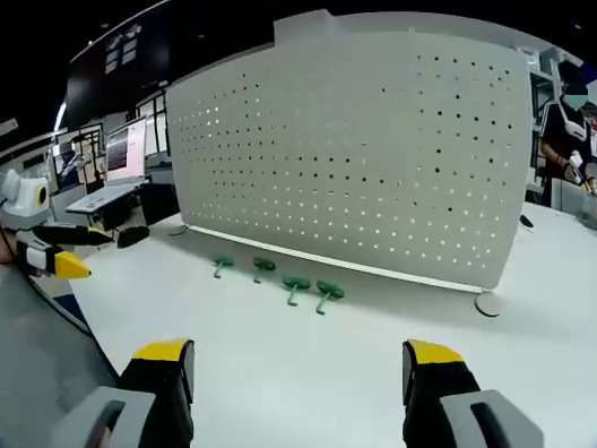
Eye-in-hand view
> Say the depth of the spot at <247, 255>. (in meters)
0.454
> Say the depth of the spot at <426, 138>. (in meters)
0.268
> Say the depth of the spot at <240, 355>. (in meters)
0.237
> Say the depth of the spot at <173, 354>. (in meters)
0.080
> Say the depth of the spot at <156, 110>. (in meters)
4.485
